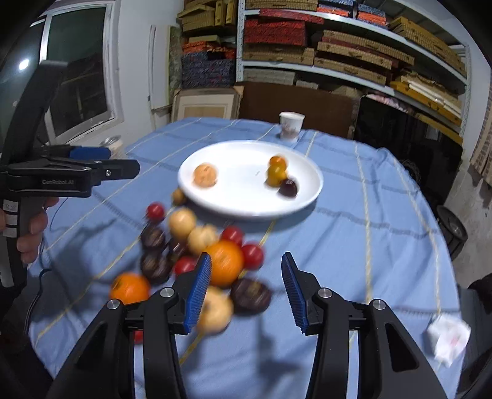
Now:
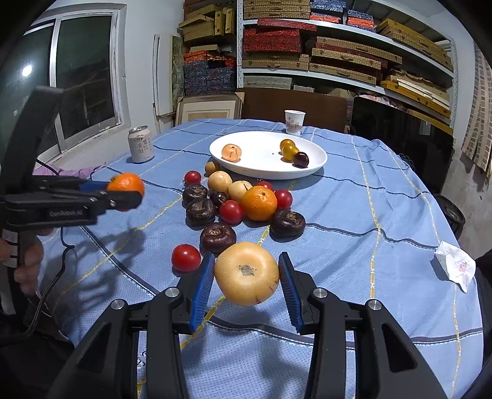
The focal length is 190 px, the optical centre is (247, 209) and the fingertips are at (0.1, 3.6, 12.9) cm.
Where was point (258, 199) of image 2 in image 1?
[216, 265]
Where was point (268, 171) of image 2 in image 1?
[242, 210]
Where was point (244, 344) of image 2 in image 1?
out of view
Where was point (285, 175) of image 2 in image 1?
[263, 215]
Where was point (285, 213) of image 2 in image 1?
[246, 285]
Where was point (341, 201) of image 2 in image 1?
[330, 252]
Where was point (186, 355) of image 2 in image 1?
out of view
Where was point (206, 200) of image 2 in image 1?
[161, 252]
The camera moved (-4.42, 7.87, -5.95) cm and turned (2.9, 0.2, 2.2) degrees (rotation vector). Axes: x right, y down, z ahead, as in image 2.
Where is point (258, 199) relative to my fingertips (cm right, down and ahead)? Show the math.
In image 1: (216, 265)
Lens distortion: small
With the camera's turn undone = (216, 265) rotated by (-2.9, -0.2, -2.2) degrees = (217, 277)
Disparity in y = 277 - 199 = 78 px
Pixels from centre = 277 - 209 = 68 px
Depth = (focal length · move down - pixels from centre · move ahead) / disparity = (190 · 7.87 - 68 · (-5.95)) / 78 = (1495.3 - (-404.6)) / 78 = 1899.9 / 78 = 24.4 cm
Right of the camera = (x - centre x) · depth / focal length = (258 - 247) · 24.4 / 190 = 1.4 cm
Down from the camera = (y - centre y) · depth / focal length = (199 - 209) · 24.4 / 190 = -1.3 cm
Offset = (right, down, depth) - fingertips = (1.4, -1.3, 24.4) - (0.1, 3.6, 12.9) = (1.3, -4.9, 11.5) cm
Would the fingertips close on that exact spot? no
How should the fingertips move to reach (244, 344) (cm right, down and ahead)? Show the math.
In image 1: out of view, so can't triangulate
Depth ≈ 12.2 cm
Right of the camera ≈ -0.2 cm
Down from the camera ≈ 10.7 cm
Offset = (right, down, depth) - fingertips = (-0.2, 10.7, 12.2) - (0.1, 3.6, 12.9) = (-0.3, 7.1, -0.7) cm
Would the fingertips close on that exact spot? no
